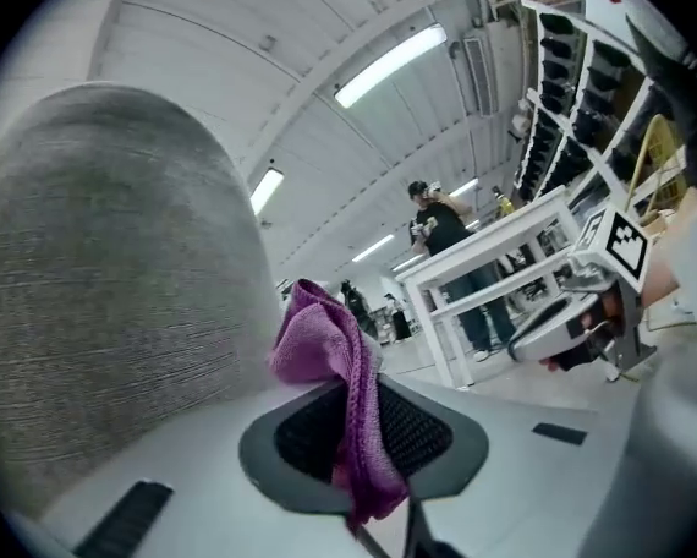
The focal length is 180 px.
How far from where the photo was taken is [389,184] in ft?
9.97

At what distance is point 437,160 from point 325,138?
6.994 ft

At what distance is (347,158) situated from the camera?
2.44 metres

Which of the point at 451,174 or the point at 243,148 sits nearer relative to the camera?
the point at 243,148

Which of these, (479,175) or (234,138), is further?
(479,175)

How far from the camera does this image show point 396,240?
550.4 cm

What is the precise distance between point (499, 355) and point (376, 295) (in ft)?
15.03

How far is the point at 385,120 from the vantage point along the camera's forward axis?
1.98 metres

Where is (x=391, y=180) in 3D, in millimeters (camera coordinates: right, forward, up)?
(751, 2988, 1745)

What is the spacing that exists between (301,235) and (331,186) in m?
1.35

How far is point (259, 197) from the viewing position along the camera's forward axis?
6.997ft

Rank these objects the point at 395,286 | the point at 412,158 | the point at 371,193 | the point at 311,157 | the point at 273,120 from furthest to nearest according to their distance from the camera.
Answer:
the point at 395,286 → the point at 371,193 → the point at 412,158 → the point at 311,157 → the point at 273,120

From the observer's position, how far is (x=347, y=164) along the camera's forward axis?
8.346 ft

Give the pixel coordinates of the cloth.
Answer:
[333,372]

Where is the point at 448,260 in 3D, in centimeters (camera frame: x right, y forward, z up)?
(40.3, 68.8, 7.9)

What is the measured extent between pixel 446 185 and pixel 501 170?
172.8 cm

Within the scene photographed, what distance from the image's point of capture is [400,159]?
270.4 centimetres

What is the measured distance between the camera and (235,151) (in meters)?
1.74
